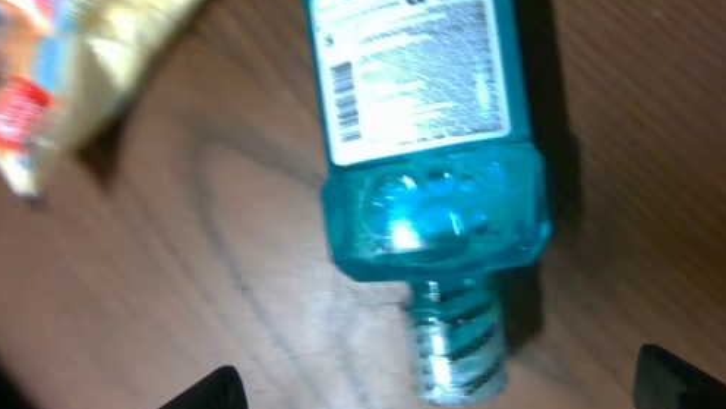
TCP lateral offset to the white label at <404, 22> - 6 mm left
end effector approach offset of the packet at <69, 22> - 125 mm
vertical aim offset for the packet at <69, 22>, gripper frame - 66 mm up
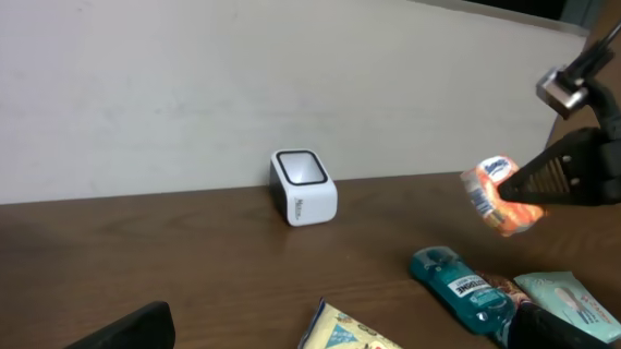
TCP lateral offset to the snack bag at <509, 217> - 159 mm right
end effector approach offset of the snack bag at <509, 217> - 218 mm
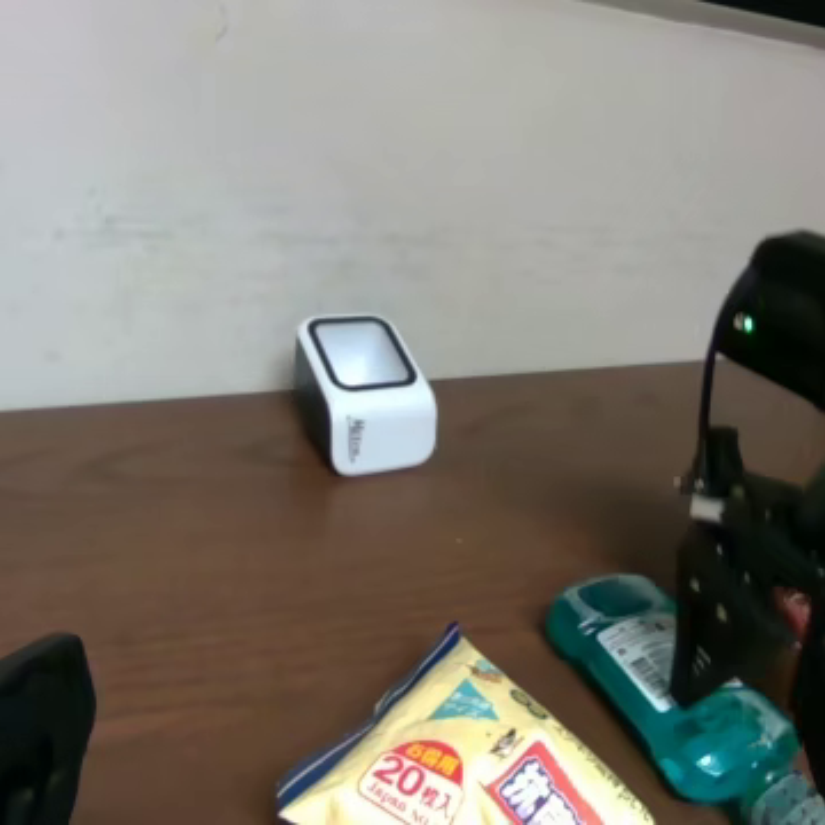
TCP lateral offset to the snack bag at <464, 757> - 10 mm right
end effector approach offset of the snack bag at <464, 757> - 133 mm
